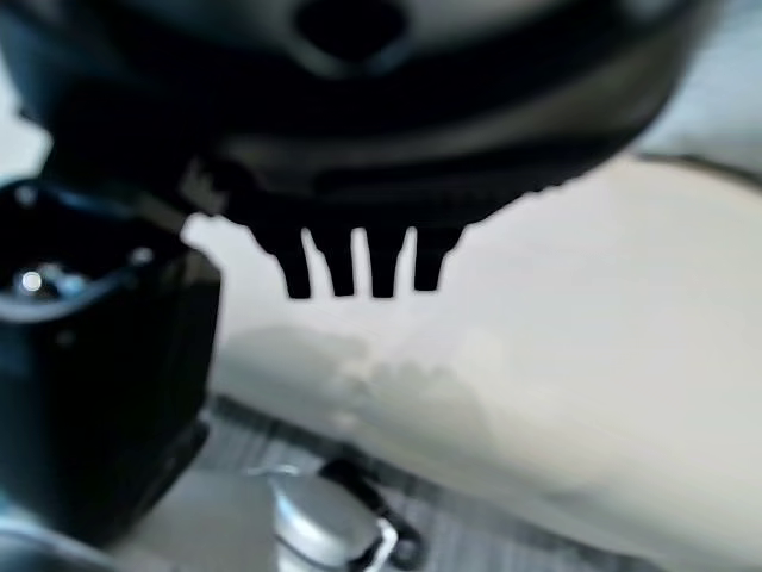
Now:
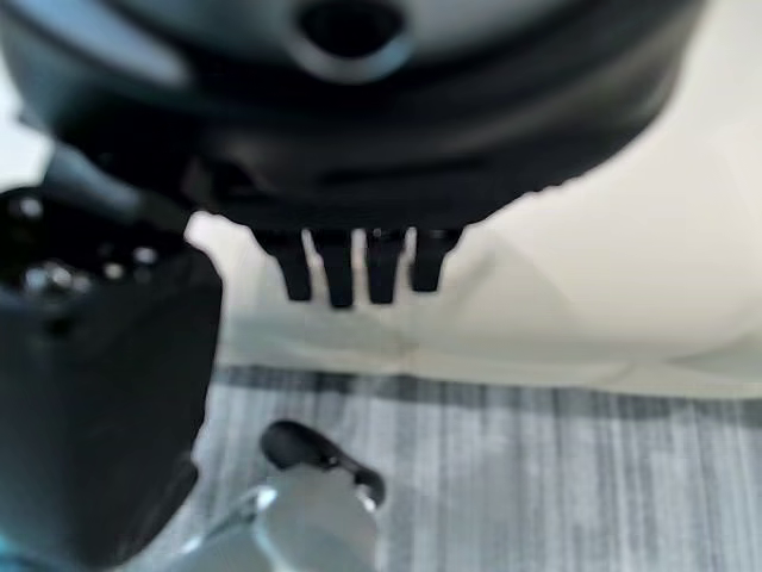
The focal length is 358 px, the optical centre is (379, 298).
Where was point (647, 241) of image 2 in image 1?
[527, 389]
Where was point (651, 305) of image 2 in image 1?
[525, 426]
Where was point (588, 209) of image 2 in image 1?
[502, 363]
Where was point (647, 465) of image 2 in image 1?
out of view
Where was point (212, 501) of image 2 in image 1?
hidden
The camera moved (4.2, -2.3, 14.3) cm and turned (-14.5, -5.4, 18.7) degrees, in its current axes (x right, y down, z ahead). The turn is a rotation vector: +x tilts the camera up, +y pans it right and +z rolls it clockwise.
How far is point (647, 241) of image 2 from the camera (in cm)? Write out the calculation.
In image 1: (527, 389)
Lens distortion: small
Corrected for the turn = (527, 389) rotated by (14.5, 5.4, -18.7) degrees = (573, 241)
Parallax in x = 573 − 647 = -74 px
Pixels from centre = 573 − 379 = 194 px
Depth = (focal length × move right − pixels from centre × move ahead) / parallax = (358 × 4.2 − 194 × 14.3) / (-74) = (1503.6 − 2774.2) / (-74) = -1270.6 / (-74) = 17.2 cm
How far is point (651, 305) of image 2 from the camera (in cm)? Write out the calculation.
In image 1: (525, 426)
Lens distortion: small
Corrected for the turn = (525, 426) rotated by (14.5, 5.4, -18.7) degrees = (578, 277)
Parallax in x = 578 − 651 = -73 px
Pixels from centre = 578 − 379 = 199 px
Depth = (focal length × move right − pixels from centre × move ahead) / parallax = (358 × 4.2 − 199 × 14.3) / (-73) = (1503.6 − 2845.7) / (-73) = -1342.1 / (-73) = 18.4 cm
